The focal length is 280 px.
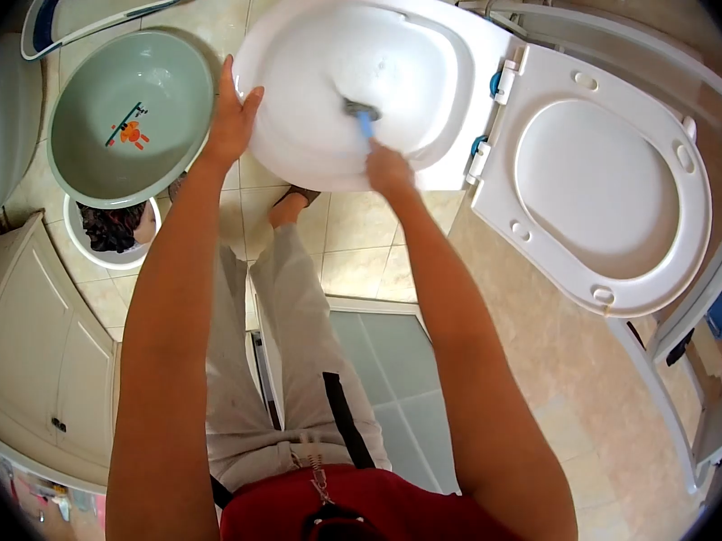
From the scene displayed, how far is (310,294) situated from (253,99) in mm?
446

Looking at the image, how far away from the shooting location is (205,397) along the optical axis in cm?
20.4

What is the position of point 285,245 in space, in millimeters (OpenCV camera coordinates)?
(-210, -68, 751)

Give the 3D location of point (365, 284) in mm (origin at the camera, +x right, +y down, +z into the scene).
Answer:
(22, 65, 1322)

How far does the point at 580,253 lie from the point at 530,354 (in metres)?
0.681

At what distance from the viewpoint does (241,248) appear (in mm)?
915

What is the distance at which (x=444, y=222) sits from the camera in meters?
1.233

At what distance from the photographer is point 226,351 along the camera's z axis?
18.94 inches

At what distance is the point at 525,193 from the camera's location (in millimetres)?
424

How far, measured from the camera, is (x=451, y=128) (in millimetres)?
508

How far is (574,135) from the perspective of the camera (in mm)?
360

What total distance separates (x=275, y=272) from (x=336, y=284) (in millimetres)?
545

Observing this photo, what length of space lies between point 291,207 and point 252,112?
536 millimetres

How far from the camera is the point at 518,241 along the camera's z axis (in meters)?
0.439

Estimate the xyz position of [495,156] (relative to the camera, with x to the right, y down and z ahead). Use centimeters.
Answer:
(24.9, -20.8, 43.6)

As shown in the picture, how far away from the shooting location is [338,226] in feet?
3.359
